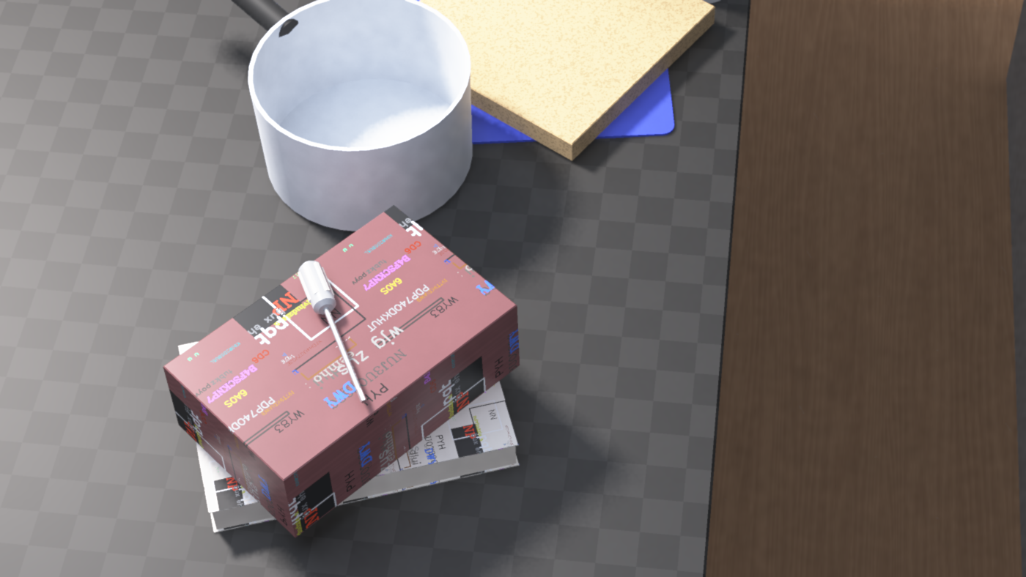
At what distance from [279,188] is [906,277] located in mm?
1059

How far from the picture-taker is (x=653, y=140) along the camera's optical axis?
5.450 ft

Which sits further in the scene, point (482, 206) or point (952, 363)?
point (952, 363)

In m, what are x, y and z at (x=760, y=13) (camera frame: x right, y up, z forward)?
(0.327, 0.364, 2.744)

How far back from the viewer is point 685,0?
5.676ft

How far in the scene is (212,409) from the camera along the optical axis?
4.553 ft

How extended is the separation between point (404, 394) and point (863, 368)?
1.084m

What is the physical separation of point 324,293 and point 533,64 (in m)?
0.353

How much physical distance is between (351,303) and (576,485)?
0.203 m

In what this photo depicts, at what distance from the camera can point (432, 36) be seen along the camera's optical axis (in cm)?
164.3

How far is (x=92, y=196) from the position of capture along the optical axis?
5.385 ft

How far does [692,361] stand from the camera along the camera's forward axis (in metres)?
1.522

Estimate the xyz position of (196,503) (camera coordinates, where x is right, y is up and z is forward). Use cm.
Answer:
(-22.2, -15.1, 145.6)

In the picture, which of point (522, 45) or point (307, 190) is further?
point (522, 45)

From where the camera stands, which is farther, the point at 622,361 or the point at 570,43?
the point at 570,43

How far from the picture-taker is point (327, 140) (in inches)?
65.50

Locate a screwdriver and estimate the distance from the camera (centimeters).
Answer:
[325,305], 142.4 centimeters

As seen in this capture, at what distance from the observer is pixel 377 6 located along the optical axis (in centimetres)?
164.4
